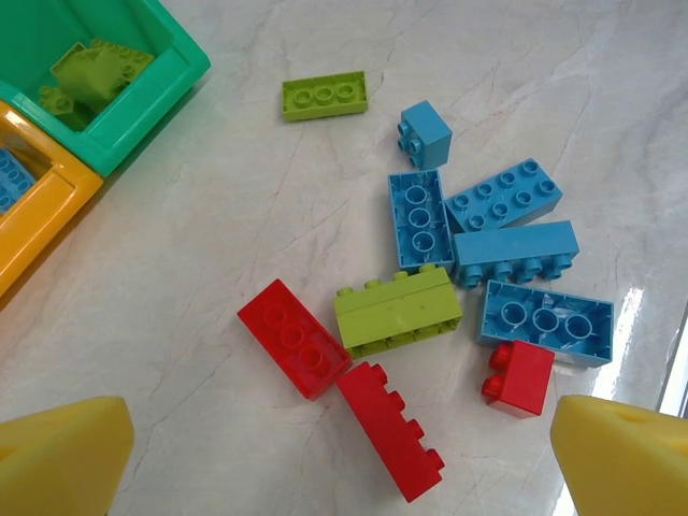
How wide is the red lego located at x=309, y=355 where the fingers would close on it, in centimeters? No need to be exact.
3
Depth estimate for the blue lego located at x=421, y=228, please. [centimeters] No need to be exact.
25
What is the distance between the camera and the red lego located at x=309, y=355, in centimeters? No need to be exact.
23
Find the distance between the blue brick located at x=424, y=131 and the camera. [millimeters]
265
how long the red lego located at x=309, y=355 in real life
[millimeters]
66
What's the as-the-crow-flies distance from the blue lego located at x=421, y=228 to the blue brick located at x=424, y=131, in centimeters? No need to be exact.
6
